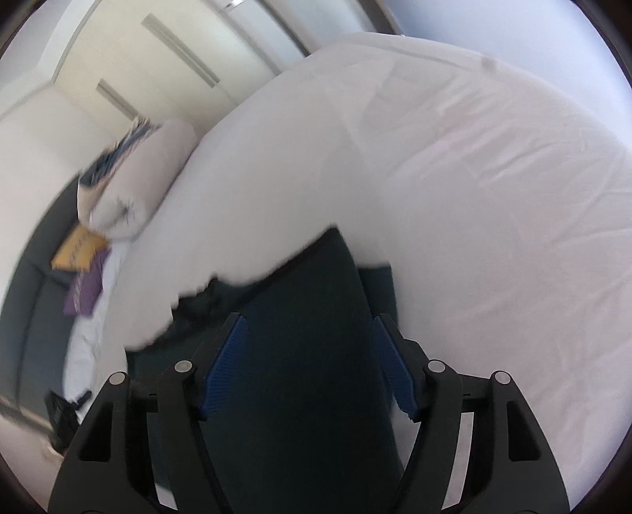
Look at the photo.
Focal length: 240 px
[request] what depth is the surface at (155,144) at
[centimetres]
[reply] 89 cm.
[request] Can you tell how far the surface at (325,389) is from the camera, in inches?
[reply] 6 in.
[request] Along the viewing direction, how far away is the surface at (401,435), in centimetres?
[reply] 11 cm.
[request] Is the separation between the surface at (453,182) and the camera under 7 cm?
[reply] No.
